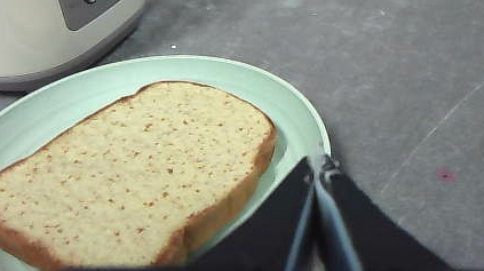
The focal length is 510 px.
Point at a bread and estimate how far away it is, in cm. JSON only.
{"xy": [136, 185], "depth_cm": 26.0}
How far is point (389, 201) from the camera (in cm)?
28.0
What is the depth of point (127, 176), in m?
0.265
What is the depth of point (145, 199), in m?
0.253
